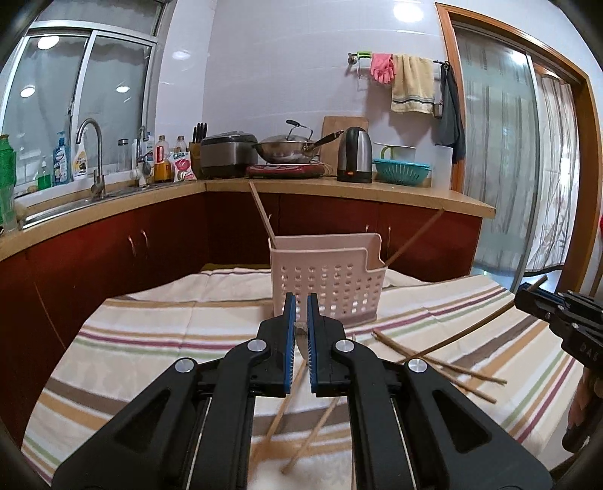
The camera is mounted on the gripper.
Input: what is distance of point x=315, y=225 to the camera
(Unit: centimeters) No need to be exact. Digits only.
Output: 81
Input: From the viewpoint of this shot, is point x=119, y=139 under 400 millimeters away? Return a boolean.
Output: False
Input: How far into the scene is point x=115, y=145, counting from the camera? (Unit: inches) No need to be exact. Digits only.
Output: 38
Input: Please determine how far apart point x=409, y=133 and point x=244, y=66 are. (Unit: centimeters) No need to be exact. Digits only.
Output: 118
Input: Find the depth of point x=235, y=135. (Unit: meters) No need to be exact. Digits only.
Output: 1.01
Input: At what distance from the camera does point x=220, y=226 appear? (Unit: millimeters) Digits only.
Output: 966
